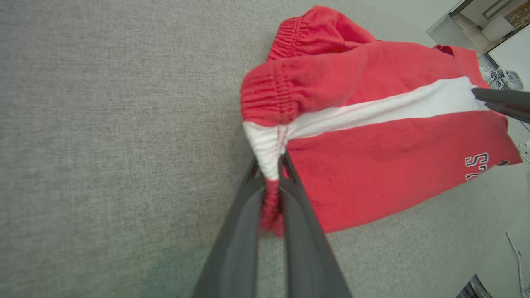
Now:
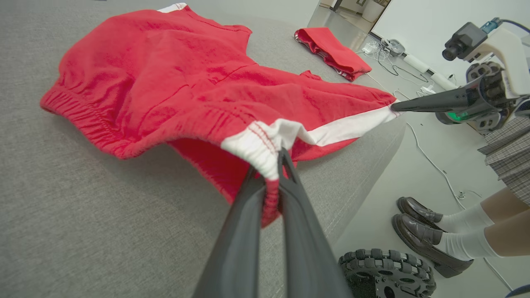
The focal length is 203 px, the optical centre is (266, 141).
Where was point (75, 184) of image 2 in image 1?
[203, 222]
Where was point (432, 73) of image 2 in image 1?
out of view
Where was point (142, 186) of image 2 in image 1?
[271, 242]
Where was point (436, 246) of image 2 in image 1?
out of view
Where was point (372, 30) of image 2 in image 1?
[489, 53]
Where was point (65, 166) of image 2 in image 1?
[195, 192]
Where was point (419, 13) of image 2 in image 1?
out of view
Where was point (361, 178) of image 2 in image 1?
[483, 277]
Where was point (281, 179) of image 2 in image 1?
on the gripper
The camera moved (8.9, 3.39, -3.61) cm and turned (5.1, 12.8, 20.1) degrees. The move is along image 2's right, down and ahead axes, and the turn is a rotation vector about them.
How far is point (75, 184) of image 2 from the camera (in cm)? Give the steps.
Same point in image 1: (203, 222)
Lens distortion: too large to triangulate
Depth by eye ≈ 12.6 cm
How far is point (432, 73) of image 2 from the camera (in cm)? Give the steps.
Same point in image 1: out of view, so can't triangulate
Depth by eye ≈ 277.6 cm
